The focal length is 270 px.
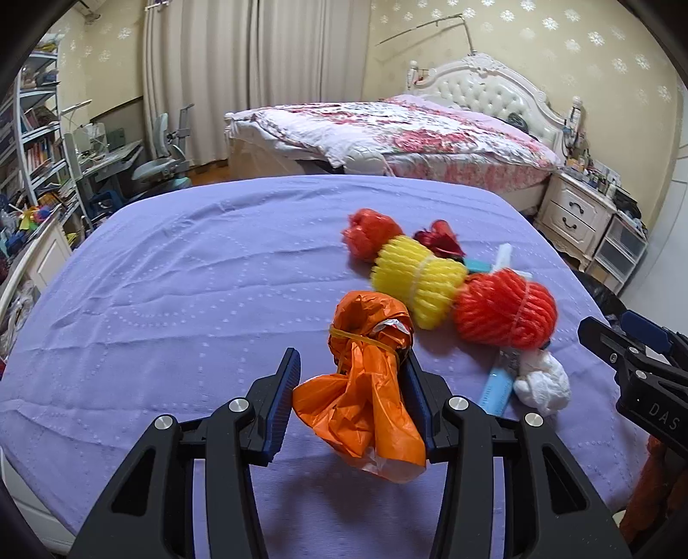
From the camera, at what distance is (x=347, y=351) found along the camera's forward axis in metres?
0.107

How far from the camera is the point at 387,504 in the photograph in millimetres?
106

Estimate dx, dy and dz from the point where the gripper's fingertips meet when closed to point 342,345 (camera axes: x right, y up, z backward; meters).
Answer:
(-0.002, 0.010, 0.020)

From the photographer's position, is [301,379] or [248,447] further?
[301,379]

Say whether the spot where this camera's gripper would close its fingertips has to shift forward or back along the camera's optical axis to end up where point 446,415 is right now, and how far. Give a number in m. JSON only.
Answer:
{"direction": "back", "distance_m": 0.058}

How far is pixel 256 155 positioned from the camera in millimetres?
1306

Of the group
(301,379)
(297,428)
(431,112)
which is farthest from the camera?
(431,112)

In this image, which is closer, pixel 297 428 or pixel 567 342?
pixel 297 428

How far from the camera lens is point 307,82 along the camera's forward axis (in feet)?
7.335

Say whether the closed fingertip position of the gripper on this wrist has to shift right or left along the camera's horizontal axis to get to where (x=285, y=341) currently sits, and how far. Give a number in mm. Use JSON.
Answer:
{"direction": "left", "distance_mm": 44}

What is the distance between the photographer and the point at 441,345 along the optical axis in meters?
0.184

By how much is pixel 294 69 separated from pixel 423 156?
252.8 cm

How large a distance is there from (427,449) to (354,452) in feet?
0.077

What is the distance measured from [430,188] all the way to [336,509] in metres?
0.444

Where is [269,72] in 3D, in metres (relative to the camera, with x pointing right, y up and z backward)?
(-0.798, 2.218, -1.942)

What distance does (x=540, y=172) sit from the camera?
46.26 inches

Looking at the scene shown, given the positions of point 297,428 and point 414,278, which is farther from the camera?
point 414,278

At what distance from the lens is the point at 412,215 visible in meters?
0.327

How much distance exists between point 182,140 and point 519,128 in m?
2.761

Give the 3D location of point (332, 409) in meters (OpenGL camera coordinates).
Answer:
(-0.006, -0.044, -0.088)

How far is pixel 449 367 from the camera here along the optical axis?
0.560 ft

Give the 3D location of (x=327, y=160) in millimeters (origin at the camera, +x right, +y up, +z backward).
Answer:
(-51, 332, -625)

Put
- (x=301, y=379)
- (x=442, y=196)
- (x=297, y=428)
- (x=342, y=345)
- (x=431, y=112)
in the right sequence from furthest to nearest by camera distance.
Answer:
1. (x=431, y=112)
2. (x=442, y=196)
3. (x=301, y=379)
4. (x=297, y=428)
5. (x=342, y=345)

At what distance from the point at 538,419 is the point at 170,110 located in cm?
295.4

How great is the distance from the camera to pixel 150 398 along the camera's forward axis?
135 mm

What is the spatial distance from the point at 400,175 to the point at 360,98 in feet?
9.641

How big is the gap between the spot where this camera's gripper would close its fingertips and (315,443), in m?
0.057
